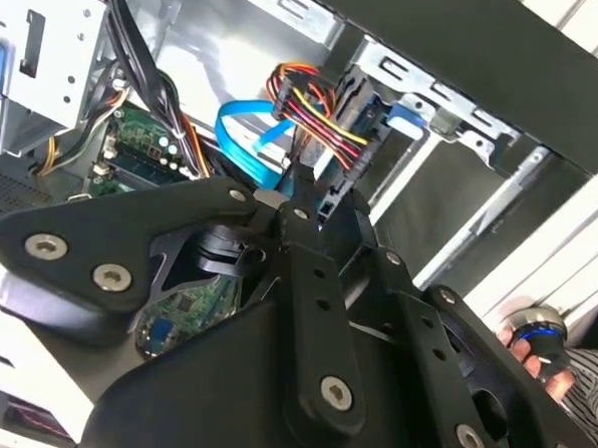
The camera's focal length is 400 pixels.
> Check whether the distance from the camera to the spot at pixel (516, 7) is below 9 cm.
no
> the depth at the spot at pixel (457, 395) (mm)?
79
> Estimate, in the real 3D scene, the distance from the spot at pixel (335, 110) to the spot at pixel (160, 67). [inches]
6.9
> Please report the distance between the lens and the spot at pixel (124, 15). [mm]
192
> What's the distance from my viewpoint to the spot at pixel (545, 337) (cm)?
43.2
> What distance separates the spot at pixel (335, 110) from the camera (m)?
0.238
